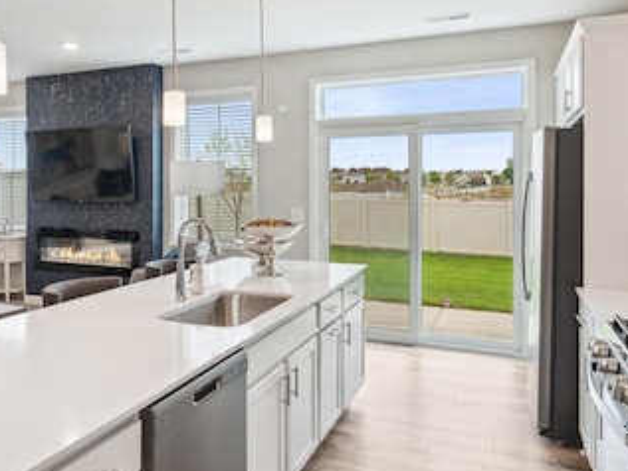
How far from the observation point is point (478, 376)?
462cm

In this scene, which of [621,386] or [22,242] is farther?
[22,242]

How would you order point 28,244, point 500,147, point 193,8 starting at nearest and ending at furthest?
1. point 193,8
2. point 500,147
3. point 28,244

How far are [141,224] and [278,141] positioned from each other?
1.75 m

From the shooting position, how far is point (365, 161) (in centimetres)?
550

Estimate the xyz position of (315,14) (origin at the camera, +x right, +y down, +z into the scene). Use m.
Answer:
(0.00, -1.70, 4.32)

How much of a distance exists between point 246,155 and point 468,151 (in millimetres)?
2123

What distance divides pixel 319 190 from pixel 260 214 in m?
0.67

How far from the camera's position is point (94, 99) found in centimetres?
608

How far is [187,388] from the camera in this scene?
1648 mm

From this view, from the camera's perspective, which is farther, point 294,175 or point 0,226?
point 0,226

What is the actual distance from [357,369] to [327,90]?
2.95 m

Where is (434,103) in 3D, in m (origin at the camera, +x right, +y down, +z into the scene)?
(1.05, -1.20, 5.29)

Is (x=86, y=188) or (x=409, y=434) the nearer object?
(x=409, y=434)

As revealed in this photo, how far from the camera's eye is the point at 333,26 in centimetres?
469

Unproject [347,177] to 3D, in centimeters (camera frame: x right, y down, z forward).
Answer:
(29, -58, 558)

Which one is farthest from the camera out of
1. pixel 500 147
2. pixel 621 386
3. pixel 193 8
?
pixel 500 147

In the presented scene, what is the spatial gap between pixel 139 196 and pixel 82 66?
1573 millimetres

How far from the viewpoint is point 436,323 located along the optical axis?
5545 millimetres

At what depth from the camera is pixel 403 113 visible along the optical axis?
5.38 m

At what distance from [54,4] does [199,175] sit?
76.4 inches

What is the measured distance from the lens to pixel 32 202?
21.1 feet

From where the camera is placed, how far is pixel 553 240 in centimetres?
340
